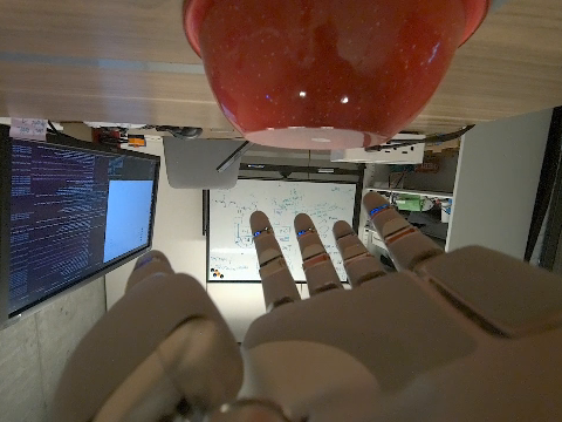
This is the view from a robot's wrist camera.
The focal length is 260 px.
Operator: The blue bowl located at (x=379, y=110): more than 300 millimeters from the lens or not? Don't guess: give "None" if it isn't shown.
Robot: None
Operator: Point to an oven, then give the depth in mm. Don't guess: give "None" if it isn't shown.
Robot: None
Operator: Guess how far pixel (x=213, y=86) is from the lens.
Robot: 146 millimeters
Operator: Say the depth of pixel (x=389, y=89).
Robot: 120 millimeters
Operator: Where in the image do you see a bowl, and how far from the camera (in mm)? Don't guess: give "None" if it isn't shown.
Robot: (x=335, y=65), 112 millimeters
